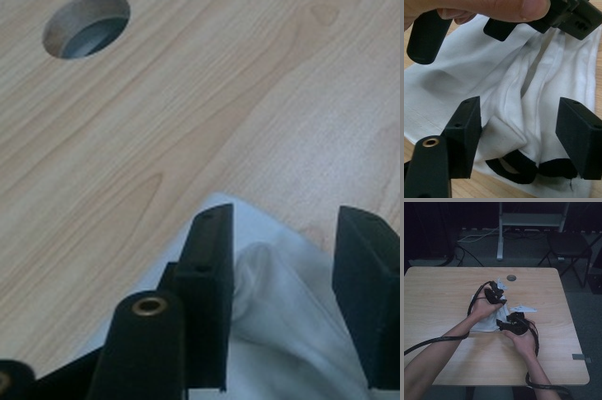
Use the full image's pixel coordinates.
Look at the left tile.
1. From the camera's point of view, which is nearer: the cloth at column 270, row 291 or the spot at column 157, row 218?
cloth at column 270, row 291
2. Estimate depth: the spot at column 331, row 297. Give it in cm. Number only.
10.7
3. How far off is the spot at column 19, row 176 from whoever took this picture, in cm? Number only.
18.8
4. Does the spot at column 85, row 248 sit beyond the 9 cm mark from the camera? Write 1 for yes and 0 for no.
1
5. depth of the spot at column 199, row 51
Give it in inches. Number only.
7.6
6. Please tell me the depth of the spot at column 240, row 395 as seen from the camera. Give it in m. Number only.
0.101
